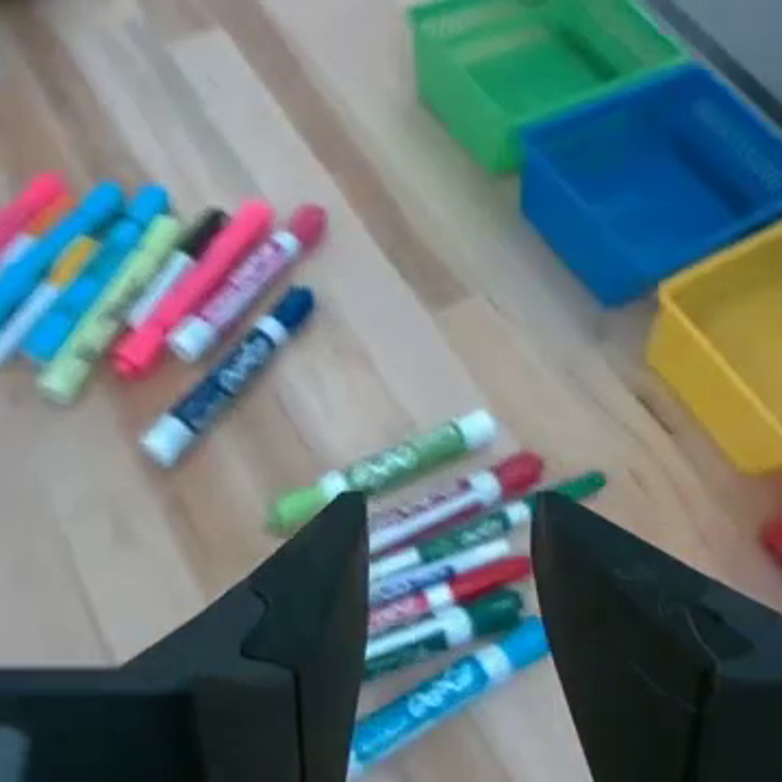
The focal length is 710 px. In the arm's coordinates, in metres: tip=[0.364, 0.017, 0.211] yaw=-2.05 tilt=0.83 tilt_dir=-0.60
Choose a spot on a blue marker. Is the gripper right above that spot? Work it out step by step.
Blue marker: at (194, 413)
Where the gripper would land: (341, 662)
Gap right in the picture ≈ -0.075 m
Gap up in the picture ≈ 0.110 m
Picture right, in the arm's axes = (cos(yaw), sin(yaw)) = (cos(-2.05), sin(-2.05)) = (-0.461, -0.887)
Picture up, in the arm's axes = (-sin(yaw), cos(yaw)) = (0.887, -0.461)
Move = gap right × picture right + gap up × picture up = -0.075 × (-0.461, -0.887) + 0.110 × (0.887, -0.461) = (0.132, 0.016) m
Goal = tip + move = (0.364, 0.017) + (0.132, 0.016) = (0.496, 0.033) m
Distance to move = √(0.132² + 0.016²) = 0.133 m
Lined up (within 0.02 m)? 0.133 ≥ 0.02, so no
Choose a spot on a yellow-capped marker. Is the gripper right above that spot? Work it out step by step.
Yellow-capped marker: at (83, 348)
Where the gripper would land: (341, 662)
Gap right in the picture ≈ -0.133 m
Gap up in the picture ≈ 0.143 m
Picture right, in the arm's axes = (cos(yaw), sin(yaw)) = (cos(-2.05), sin(-2.05)) = (-0.461, -0.887)
Picture up, in the arm's axes = (-sin(yaw), cos(yaw)) = (0.887, -0.461)
Move = gap right × picture right + gap up × picture up = -0.133 × (-0.461, -0.887) + 0.143 × (0.887, -0.461) = (0.188, 0.052) m
Goal = tip + move = (0.364, 0.017) + (0.188, 0.052) = (0.552, 0.069) m
Distance to move = √(0.188² + 0.052²) = 0.195 m
Lined up (within 0.02 m)? 0.195 ≥ 0.02, so no
